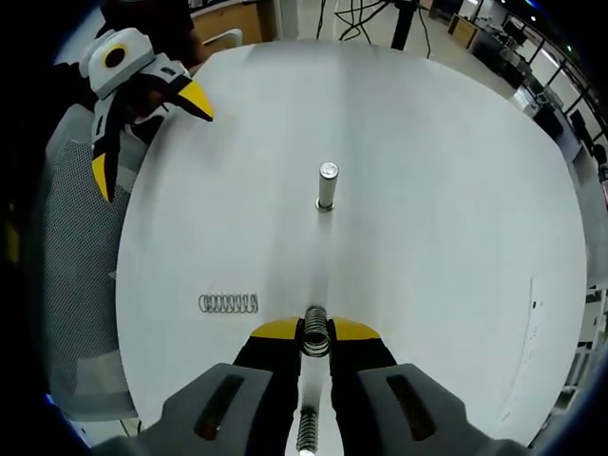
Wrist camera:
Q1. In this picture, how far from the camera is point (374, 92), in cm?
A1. Roughly 21.5 cm

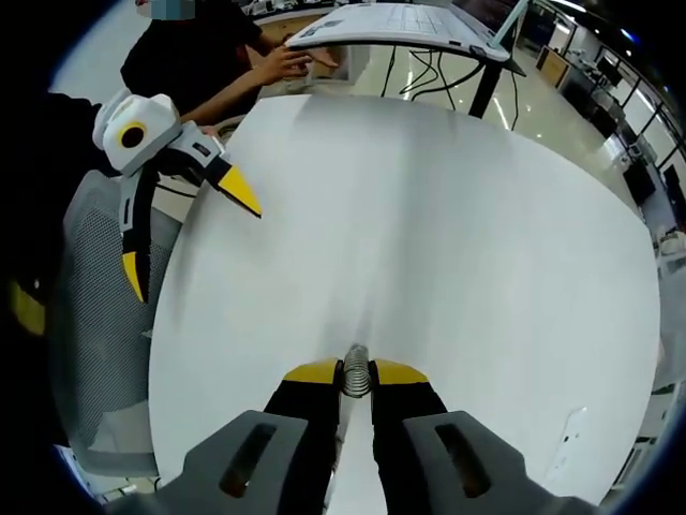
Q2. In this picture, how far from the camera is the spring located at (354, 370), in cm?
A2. Roughly 10.7 cm

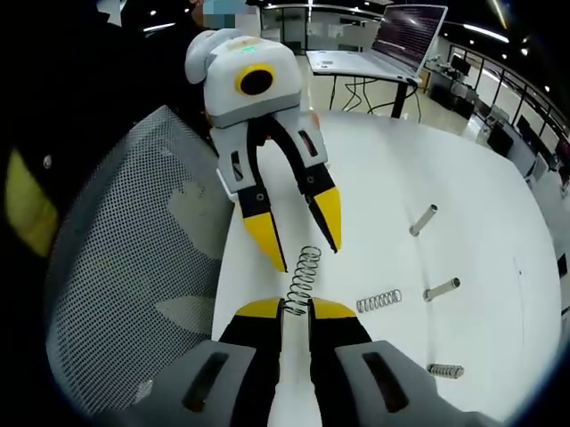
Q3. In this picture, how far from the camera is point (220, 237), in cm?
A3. Roughly 25.4 cm

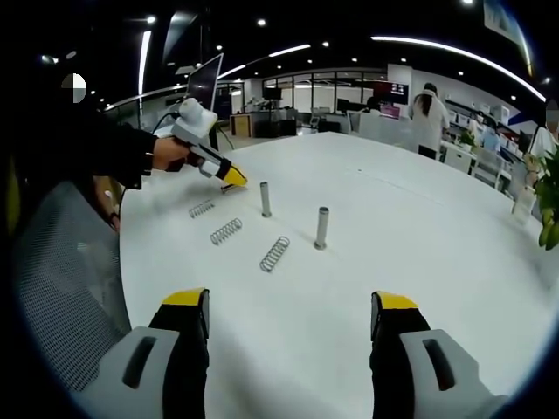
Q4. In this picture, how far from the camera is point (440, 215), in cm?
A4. Roughly 29.8 cm

